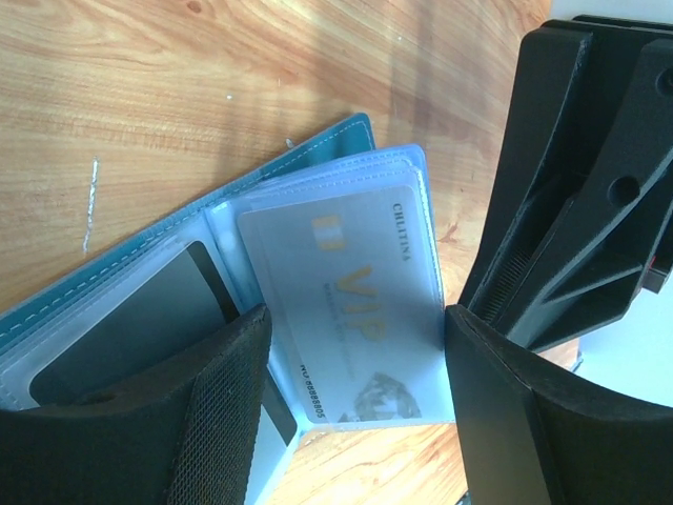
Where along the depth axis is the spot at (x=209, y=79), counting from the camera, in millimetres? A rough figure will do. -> 135
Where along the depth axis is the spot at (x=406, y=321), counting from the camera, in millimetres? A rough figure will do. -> 136
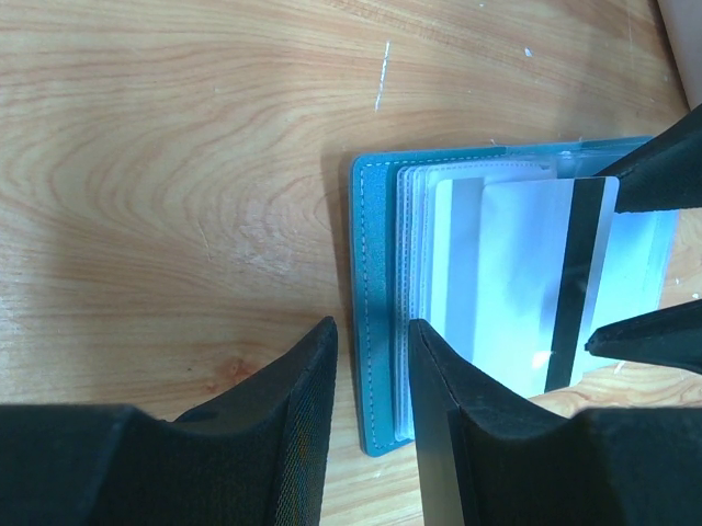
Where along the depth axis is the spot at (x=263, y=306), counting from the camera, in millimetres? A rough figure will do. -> 142
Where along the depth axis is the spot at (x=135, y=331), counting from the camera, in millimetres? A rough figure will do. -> 125
